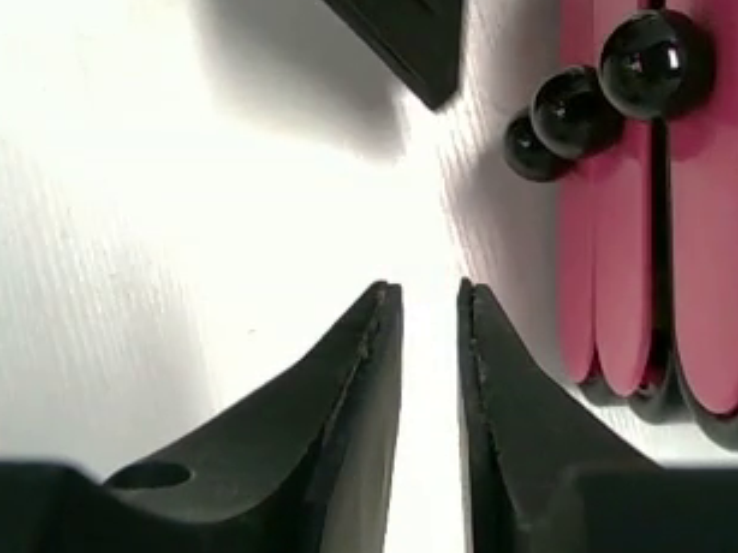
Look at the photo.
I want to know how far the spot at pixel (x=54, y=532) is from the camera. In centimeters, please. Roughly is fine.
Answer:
Roughly 4 cm
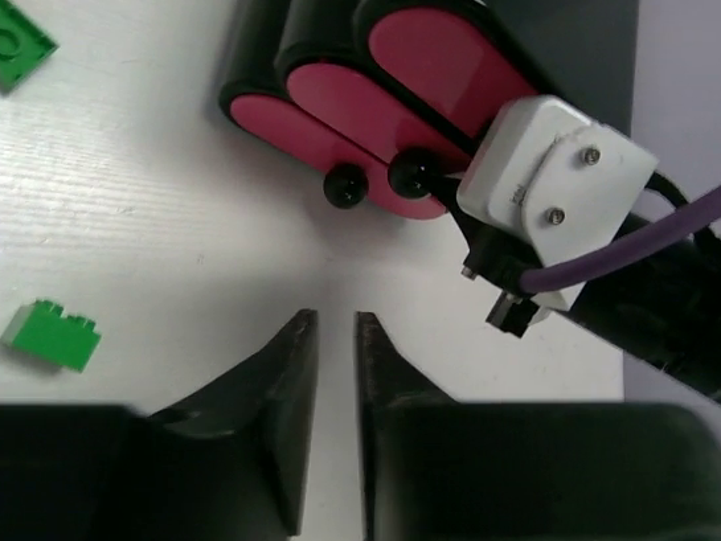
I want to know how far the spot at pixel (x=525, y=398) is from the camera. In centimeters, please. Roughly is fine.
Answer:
Roughly 57 cm
